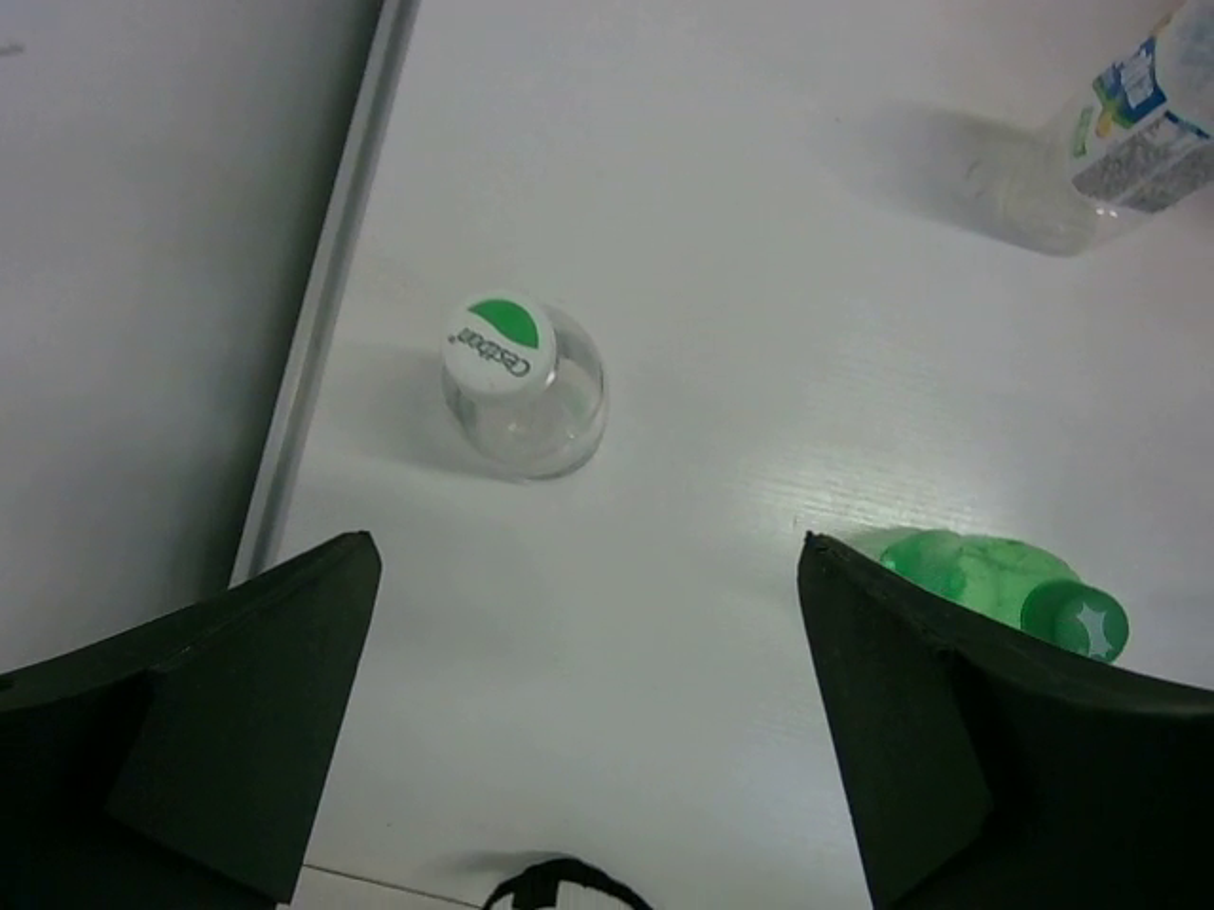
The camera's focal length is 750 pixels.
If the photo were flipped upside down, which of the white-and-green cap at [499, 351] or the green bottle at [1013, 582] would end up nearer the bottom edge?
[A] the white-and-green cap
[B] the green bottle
[A] the white-and-green cap
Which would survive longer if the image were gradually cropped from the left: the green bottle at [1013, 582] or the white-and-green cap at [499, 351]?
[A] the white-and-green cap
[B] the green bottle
[B] the green bottle
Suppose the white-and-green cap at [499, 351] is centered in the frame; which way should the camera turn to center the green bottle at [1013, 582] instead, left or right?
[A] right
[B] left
[A] right
